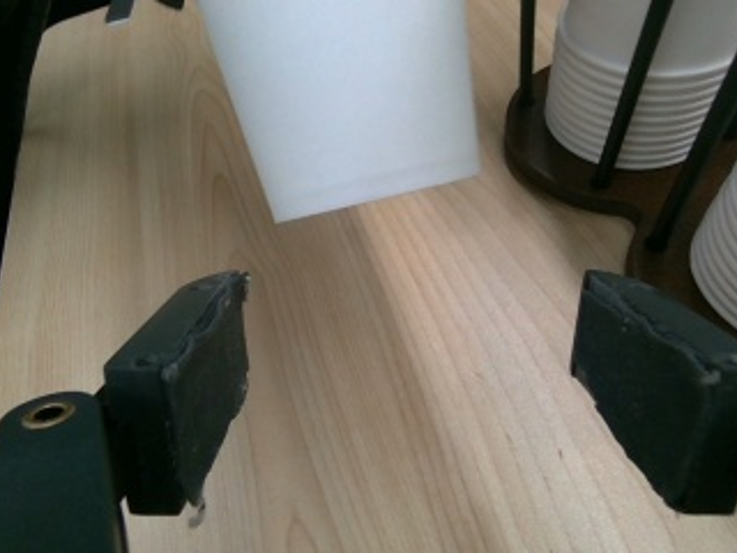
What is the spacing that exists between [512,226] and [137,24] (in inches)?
13.82

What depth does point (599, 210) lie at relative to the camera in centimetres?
22.1

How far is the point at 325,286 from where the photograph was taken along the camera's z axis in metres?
0.23

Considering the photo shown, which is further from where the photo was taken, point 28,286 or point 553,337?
point 28,286

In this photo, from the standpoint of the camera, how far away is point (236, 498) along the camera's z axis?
18.0 centimetres

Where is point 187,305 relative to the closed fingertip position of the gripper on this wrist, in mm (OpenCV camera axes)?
(-40, -2, -27)

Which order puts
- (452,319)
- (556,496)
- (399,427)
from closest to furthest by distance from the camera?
1. (556,496)
2. (399,427)
3. (452,319)

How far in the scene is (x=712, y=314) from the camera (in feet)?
0.58

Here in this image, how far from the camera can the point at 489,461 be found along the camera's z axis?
173mm

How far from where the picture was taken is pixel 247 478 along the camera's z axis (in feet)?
0.60

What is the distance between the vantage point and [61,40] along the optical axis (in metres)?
0.40

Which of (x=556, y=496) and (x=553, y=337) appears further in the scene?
(x=553, y=337)

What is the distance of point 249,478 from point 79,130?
0.872 feet

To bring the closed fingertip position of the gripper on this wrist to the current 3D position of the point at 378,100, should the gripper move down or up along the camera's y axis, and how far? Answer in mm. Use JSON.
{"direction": "up", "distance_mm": 42}

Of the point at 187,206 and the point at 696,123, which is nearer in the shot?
the point at 696,123

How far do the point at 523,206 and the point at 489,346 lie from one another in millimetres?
75

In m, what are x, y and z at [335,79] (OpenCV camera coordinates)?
(-0.007, -0.040, 0.100)

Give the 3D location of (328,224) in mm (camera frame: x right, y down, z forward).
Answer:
(-20, -26, 247)

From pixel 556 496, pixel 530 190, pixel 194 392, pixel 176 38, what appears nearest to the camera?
pixel 194 392

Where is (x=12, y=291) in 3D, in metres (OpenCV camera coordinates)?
(-0.183, 0.008, 0.256)

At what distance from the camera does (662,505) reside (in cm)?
15.7

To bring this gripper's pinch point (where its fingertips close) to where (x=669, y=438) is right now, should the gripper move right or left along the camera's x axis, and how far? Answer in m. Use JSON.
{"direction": "right", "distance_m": 0.035}

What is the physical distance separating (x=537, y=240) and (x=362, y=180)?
5.33 inches

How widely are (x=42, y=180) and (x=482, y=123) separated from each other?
0.862ft

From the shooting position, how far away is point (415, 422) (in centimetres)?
18.5

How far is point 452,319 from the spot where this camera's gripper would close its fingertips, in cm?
9.8

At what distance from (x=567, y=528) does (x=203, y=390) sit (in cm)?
13.6
